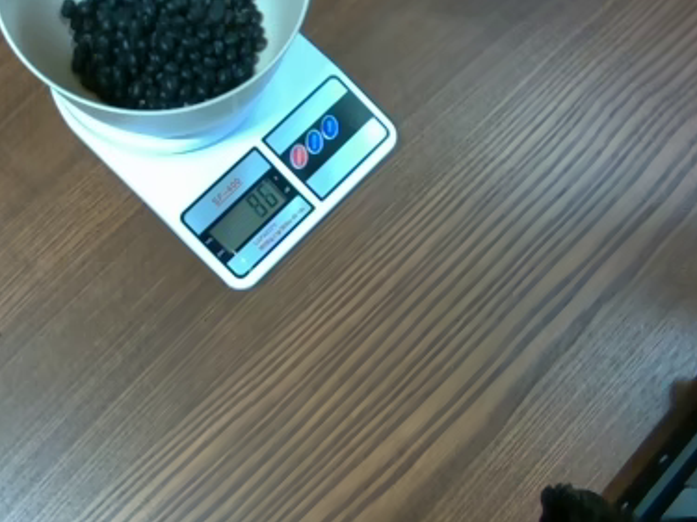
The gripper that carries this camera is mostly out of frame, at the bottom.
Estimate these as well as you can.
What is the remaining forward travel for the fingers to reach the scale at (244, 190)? 29.7 centimetres
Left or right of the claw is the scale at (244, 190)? left
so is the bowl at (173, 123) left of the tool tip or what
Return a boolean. true
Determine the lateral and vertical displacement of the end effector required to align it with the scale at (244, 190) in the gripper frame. left by 2.1 centimetres and down by 3.1 centimetres
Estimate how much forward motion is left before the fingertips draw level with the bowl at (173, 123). 25.3 centimetres
